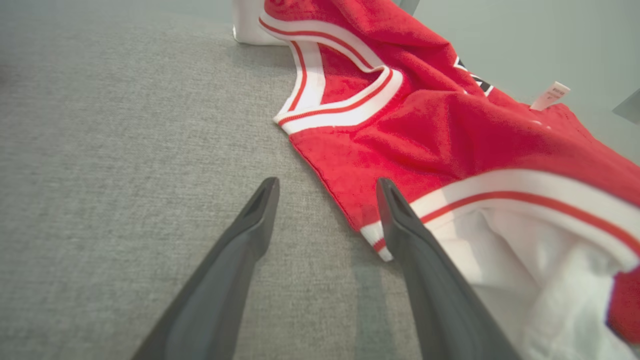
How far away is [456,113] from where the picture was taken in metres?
0.134

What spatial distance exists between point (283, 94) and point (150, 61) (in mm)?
93

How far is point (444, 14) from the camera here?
1.740ft

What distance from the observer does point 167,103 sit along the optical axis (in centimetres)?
14.1

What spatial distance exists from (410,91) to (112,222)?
0.185 meters

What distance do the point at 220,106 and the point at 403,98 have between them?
0.395 feet

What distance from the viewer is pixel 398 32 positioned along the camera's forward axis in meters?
0.167

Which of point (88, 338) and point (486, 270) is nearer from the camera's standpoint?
point (88, 338)

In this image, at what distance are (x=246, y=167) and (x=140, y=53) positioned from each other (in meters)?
0.128

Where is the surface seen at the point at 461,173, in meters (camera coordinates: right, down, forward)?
(0.077, 0.001, 0.130)

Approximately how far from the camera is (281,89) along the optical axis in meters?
0.176

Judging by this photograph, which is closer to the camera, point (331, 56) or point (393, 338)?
point (393, 338)

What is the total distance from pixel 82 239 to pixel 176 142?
0.188ft

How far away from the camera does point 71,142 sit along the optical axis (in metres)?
0.110

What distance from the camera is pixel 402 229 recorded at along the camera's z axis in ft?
0.257

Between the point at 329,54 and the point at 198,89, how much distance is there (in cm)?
10.9

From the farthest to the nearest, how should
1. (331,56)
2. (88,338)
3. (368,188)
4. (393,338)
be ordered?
(331,56)
(368,188)
(393,338)
(88,338)

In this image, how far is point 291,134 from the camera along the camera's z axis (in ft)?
0.469

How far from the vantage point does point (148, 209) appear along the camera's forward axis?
10.0cm

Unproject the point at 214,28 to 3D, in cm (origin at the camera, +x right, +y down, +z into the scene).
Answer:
(-9.6, -13.1, 21.9)

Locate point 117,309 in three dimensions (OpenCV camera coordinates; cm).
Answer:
(-6.8, 4.6, 7.8)

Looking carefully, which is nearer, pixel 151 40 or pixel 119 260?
pixel 119 260

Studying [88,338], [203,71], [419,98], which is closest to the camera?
[88,338]
